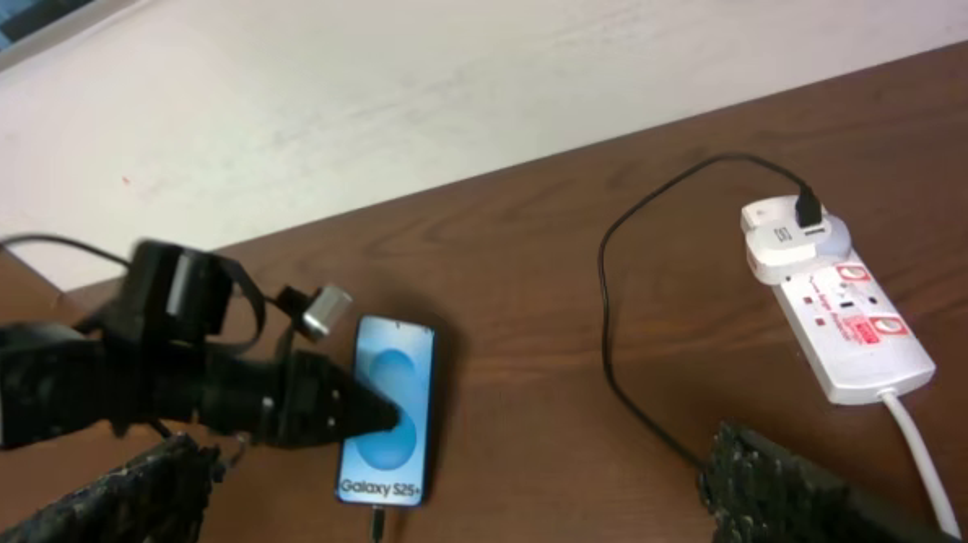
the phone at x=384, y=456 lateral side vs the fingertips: left
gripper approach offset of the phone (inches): 10.8
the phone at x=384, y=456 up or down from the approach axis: down
